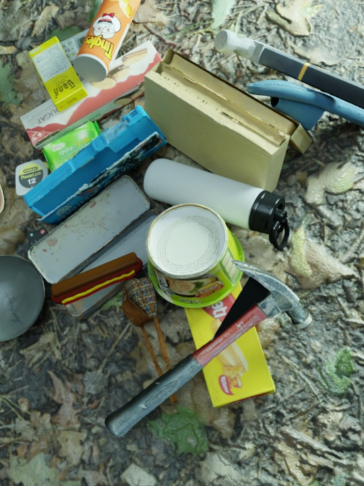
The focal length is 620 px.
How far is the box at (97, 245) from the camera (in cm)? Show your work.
Endpoints: (45, 281), (149, 201)
True span ≈ 21.7 cm
Apparent span = √((149 − 45)² + (281 − 201)²) = 131 px
Distance from the camera = focal length × true span / apparent span = 620 × 21.7 / 131 = 102.7 cm
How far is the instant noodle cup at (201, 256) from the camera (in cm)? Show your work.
Endpoints: (193, 203), (193, 308)
True span ≈ 15.3 cm
Apparent span = 308 − 203 = 105 px
Distance from the camera = focal length × true span / apparent span = 620 × 15.3 / 105 = 90.3 cm
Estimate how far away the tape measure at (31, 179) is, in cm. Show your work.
Endpoints: (15, 190), (46, 165)
True span ≈ 7.2 cm
Apparent span = √((46 − 15)² + (190 − 165)²) = 40 px
Distance from the camera = focal length × true span / apparent span = 620 × 7.2 / 40 = 111.6 cm
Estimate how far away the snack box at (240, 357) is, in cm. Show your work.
Endpoints: (214, 303), (246, 399)
True span ≈ 15.2 cm
Apparent span = √((246 − 214)² + (399 − 303)²) = 101 px
Distance from the camera = focal length × true span / apparent span = 620 × 15.2 / 101 = 93.3 cm
